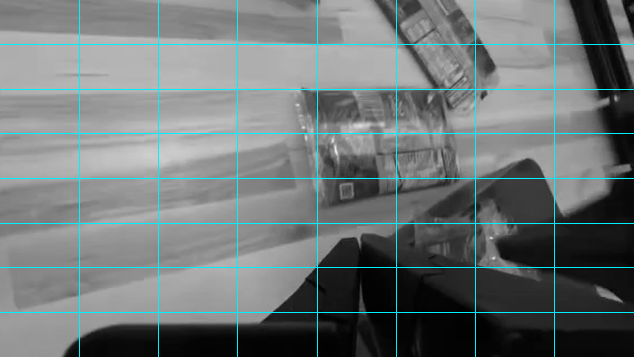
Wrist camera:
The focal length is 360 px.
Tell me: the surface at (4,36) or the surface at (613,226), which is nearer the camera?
The surface at (613,226)
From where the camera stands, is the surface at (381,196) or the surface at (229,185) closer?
The surface at (229,185)
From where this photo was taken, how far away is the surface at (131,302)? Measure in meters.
0.206 meters
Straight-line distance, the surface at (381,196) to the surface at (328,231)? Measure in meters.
0.065 meters
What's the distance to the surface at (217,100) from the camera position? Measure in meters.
0.261 meters
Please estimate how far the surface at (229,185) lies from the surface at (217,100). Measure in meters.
0.063 meters
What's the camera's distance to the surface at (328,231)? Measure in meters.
0.281 meters
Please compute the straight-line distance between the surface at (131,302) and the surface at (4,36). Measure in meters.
0.168 meters
